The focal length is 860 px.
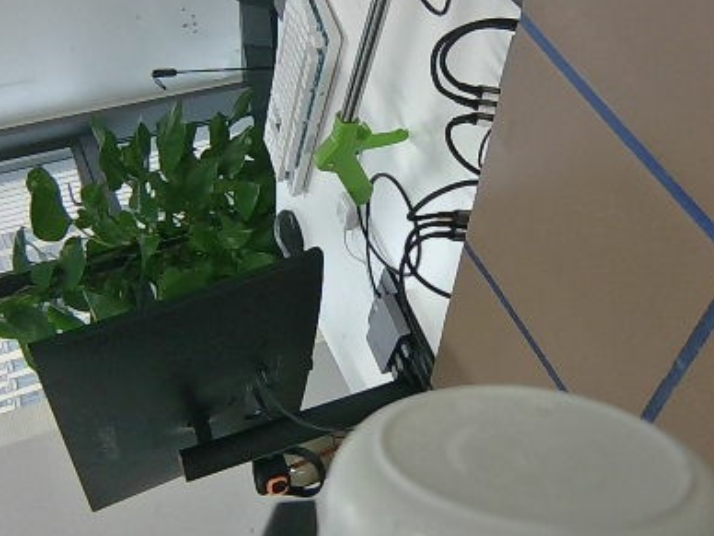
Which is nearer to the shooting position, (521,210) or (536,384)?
(521,210)

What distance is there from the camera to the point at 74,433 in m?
1.029

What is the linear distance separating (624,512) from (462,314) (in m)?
0.707

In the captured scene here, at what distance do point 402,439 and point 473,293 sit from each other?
66.1 cm

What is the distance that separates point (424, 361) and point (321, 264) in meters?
0.221

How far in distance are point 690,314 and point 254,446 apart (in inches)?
28.82

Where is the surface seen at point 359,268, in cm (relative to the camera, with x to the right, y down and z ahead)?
(0.5, 0.0, 127.9)

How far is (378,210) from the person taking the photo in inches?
44.98

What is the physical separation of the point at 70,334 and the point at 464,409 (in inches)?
31.62

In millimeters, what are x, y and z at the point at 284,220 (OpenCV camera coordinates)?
(-131, -87, 1567)

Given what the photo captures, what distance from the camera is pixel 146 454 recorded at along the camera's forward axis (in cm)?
114.7

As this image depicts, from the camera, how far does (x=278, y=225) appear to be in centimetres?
159.3

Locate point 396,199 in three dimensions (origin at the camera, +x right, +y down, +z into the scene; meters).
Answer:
(0.050, -0.086, 1.072)

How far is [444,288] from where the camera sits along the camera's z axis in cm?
94.1

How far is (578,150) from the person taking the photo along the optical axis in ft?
1.841

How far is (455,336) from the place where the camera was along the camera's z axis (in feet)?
2.772

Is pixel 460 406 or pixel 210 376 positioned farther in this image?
pixel 210 376

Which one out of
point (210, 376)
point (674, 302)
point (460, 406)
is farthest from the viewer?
point (210, 376)

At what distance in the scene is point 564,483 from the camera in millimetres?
114

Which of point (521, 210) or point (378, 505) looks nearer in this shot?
point (378, 505)

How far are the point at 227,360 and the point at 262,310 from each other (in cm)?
9.0

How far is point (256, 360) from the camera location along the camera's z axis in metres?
1.067

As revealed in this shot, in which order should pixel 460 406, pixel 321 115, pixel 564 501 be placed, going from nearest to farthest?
1. pixel 564 501
2. pixel 460 406
3. pixel 321 115
